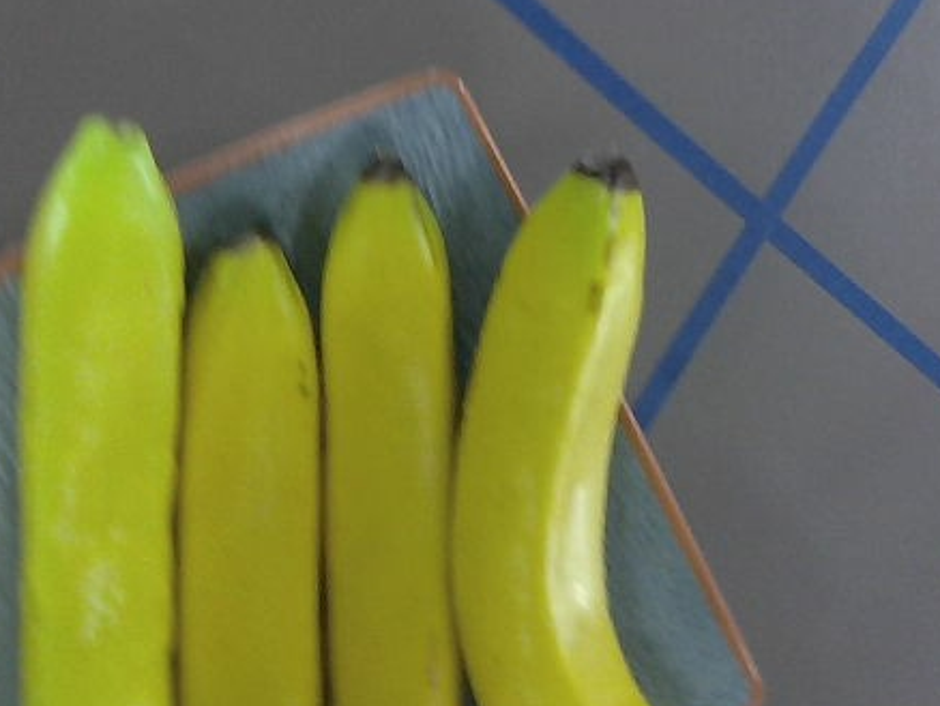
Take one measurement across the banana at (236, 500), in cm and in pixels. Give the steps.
True span ≈ 3.5 cm
Edge pixels: (179, 501), (318, 499)
Span in pixels = √((318 - 179)² + (501 - 499)²) = 139 px
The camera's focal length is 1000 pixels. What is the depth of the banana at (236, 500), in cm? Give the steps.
Distance = focal length · true span / span in pixels = 1000 · 3.5 / 139 = 25.2 cm
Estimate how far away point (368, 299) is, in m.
0.257
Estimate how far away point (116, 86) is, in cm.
30.3
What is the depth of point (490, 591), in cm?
25.4
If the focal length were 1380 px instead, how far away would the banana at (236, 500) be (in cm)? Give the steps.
Distance = focal length · true span / span in pixels = 1380 · 3.5 / 139 = 34.7 cm
